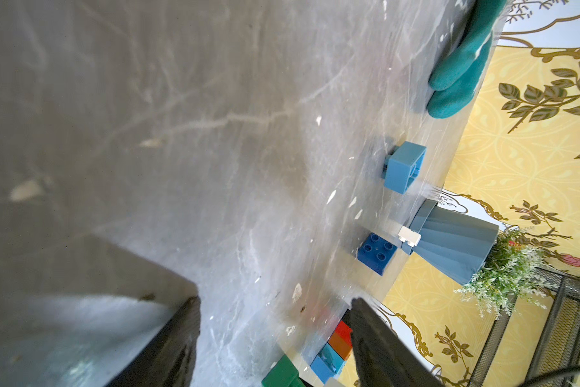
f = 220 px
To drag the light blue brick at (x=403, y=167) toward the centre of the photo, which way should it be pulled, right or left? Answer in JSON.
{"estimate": "left"}

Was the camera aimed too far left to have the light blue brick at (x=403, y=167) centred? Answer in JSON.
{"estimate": "yes"}

